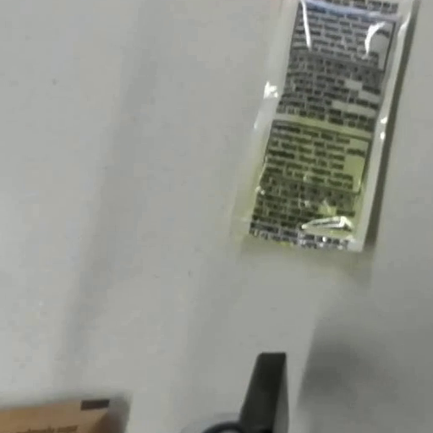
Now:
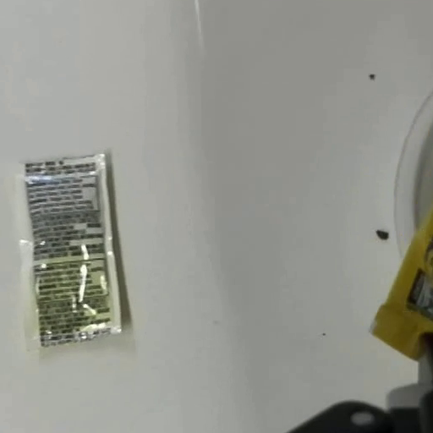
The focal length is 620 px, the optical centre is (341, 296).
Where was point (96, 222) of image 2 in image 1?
[375, 87]
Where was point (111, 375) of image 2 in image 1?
[325, 306]
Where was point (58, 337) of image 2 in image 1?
[274, 229]
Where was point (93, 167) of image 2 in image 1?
[394, 9]
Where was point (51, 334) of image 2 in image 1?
[266, 222]
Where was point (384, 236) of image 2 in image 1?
out of view
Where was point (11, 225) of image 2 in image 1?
[261, 57]
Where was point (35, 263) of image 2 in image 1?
[278, 117]
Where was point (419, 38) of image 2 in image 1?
out of view
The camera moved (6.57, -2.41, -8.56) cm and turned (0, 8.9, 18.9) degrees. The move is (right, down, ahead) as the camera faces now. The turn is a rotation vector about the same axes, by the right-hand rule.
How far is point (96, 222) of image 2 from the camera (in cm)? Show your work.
In image 1: (375, 87)
Lens distortion: small
Corrected for the turn = (375, 87) rotated by (0, -8.9, -18.9) degrees = (210, 101)
Shift in y = 101 - 222 = -121 px
Pixels from centre = 101 - 296 = -195 px
Depth = (focal length · move down - pixels from centre · move ahead) / shift = (620 · (-2.41) - (-195) · (-8.56)) / (-121) = (-1494.2 - 1669.2) / (-121) = -3163.4 / (-121) = 26.1 cm
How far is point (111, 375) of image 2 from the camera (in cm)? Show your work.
In image 1: (325, 306)
Lens distortion: small
Corrected for the turn = (325, 306) rotated by (0, -8.9, -18.9) degrees = (233, 327)
Shift in x = 233 - 111 = 122 px
Pixels from centre = 233 - 341 = -108 px
Depth = (focal length · move right - pixels from centre · move ahead) / shift = (620 · 6.57 - (-108) · (-8.56)) / 122 = (4073.4 - 924.48) / 122 = 3148.92 / 122 = 25.8 cm
